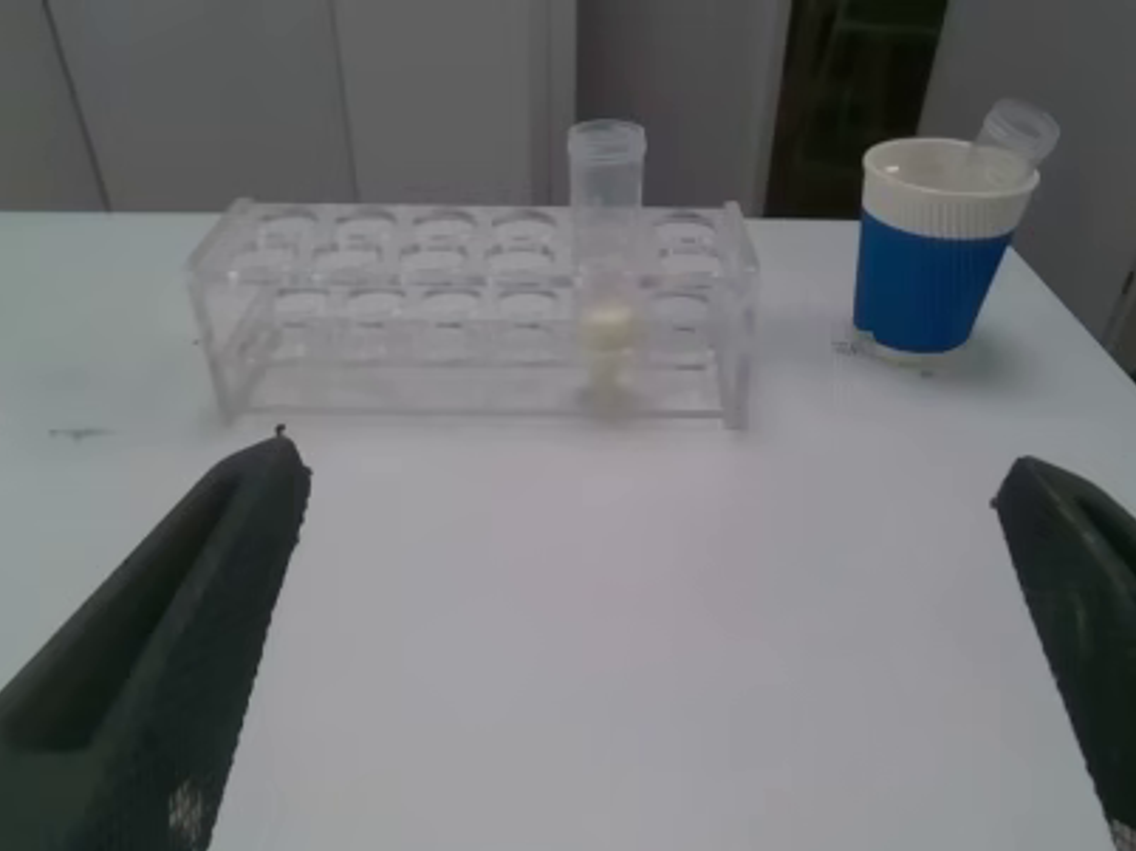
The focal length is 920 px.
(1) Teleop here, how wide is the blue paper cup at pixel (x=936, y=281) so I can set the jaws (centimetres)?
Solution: 6.5
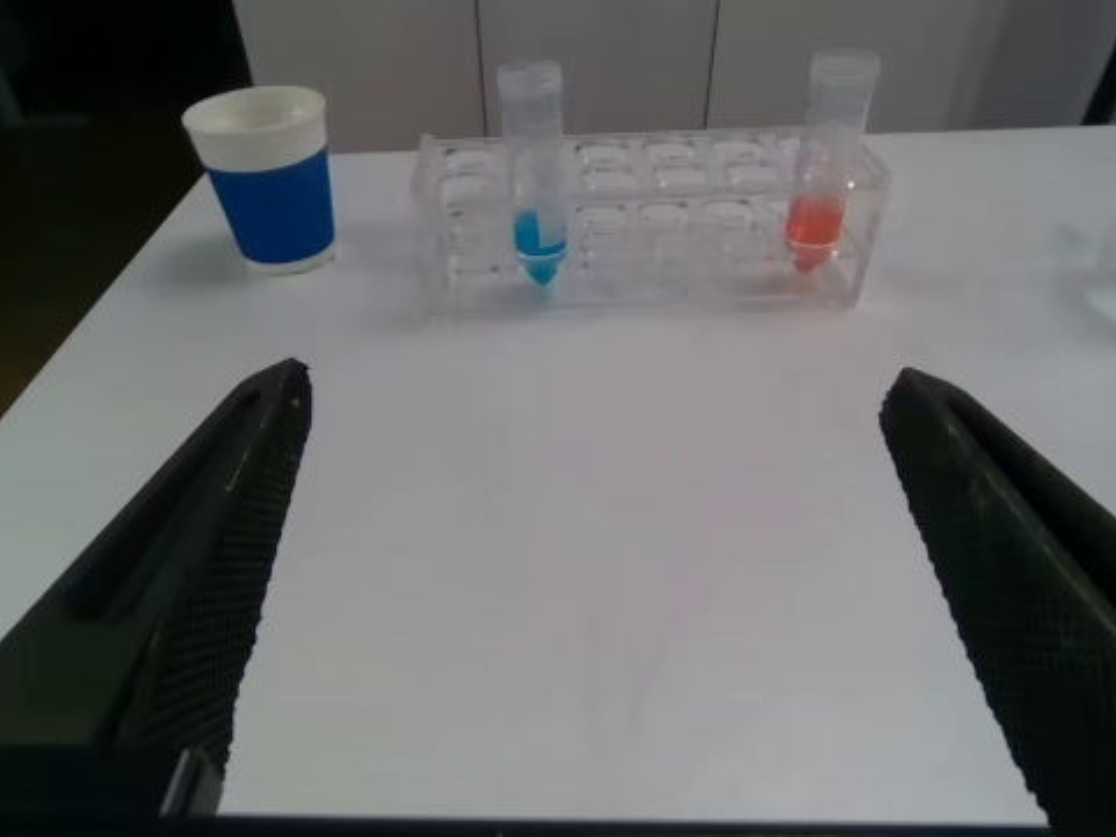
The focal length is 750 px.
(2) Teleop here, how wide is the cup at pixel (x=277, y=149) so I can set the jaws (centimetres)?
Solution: 6.5
